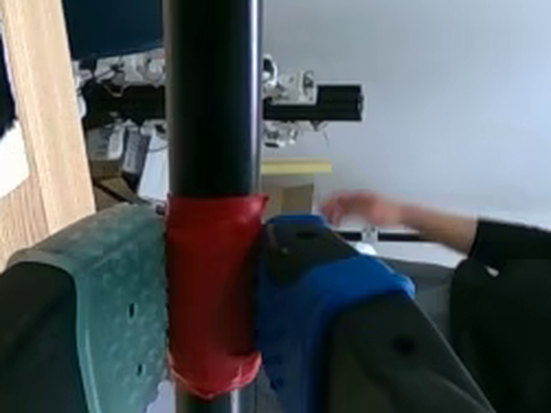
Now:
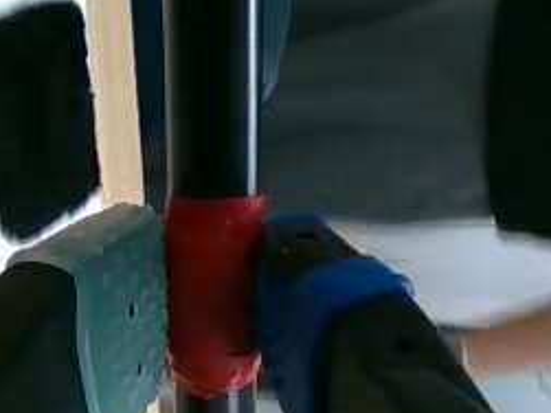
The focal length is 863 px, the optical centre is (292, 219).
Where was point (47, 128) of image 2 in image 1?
out of view
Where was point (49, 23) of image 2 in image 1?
out of view
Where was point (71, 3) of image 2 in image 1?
out of view
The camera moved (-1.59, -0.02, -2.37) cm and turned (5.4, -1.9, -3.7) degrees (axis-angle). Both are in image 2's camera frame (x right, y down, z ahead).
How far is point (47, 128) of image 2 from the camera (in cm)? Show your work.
In image 1: out of view, so can't triangulate
Depth ≈ 36.9 cm
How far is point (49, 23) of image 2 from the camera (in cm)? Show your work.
In image 1: out of view, so can't triangulate
Depth ≈ 36.5 cm
